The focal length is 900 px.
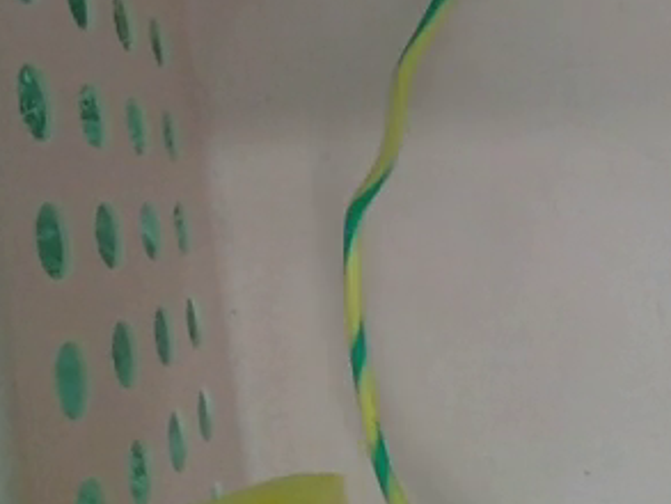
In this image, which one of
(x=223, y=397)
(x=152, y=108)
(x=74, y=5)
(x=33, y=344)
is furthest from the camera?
(x=223, y=397)

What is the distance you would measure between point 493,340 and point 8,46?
0.333ft

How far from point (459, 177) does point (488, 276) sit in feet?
0.063

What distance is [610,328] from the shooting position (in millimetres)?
165

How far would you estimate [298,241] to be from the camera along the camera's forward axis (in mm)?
167

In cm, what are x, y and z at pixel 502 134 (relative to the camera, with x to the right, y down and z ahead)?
(3.1, -2.2, 16.4)

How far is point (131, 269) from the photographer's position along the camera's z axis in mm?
121

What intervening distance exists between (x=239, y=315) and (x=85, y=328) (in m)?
0.062

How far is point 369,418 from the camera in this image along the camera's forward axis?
0.168 metres

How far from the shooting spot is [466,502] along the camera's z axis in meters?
0.168

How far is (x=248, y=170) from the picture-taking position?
6.55 inches

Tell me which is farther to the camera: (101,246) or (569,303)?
(569,303)

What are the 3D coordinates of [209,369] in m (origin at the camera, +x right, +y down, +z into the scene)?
(-0.019, 0.019, 0.152)

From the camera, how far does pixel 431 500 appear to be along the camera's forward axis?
0.168 m

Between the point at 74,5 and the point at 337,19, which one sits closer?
the point at 74,5

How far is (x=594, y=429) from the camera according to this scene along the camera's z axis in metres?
0.166

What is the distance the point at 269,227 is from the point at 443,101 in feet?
0.128
